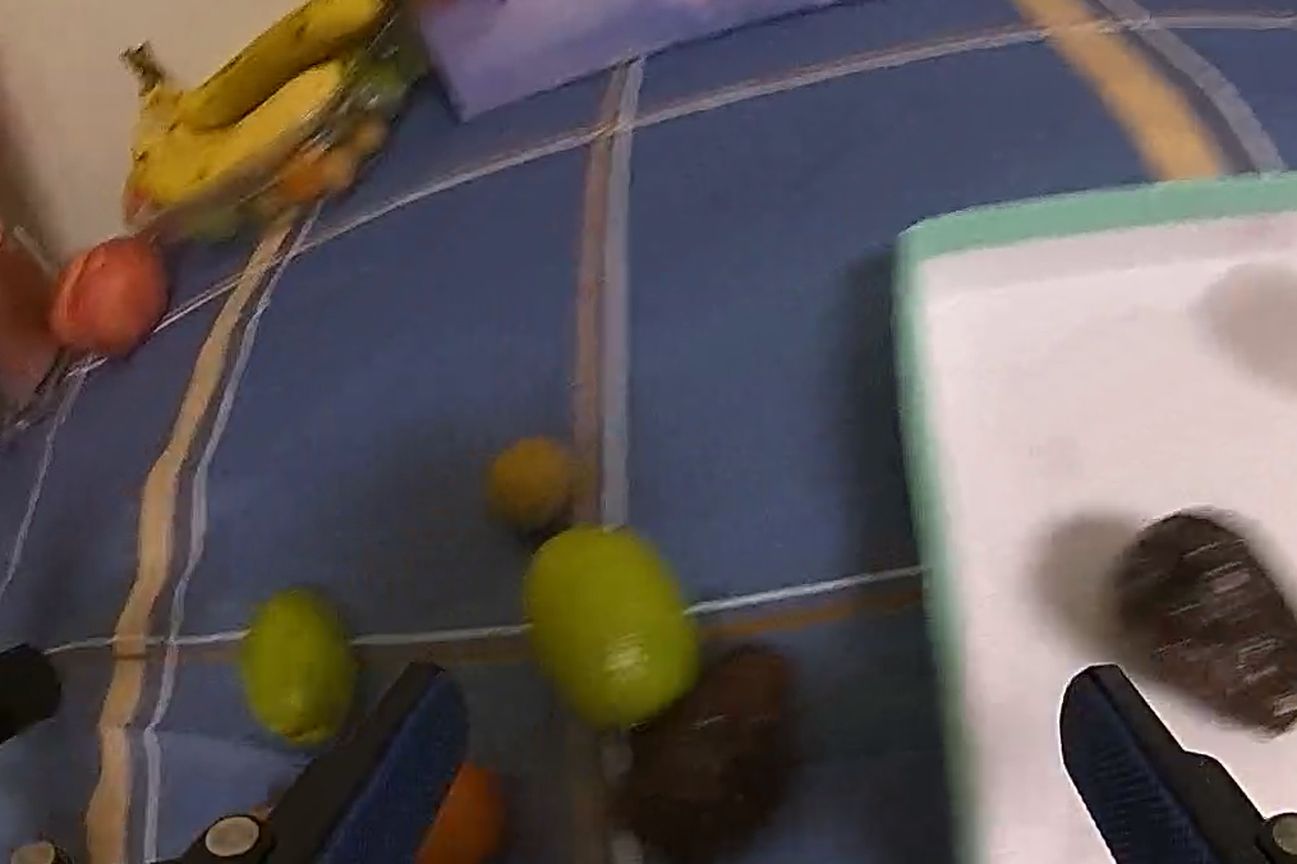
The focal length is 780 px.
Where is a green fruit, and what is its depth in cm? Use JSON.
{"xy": [616, 642], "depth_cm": 16.8}
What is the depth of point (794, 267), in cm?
25.1
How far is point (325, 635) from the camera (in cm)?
20.2
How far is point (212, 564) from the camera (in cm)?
25.7
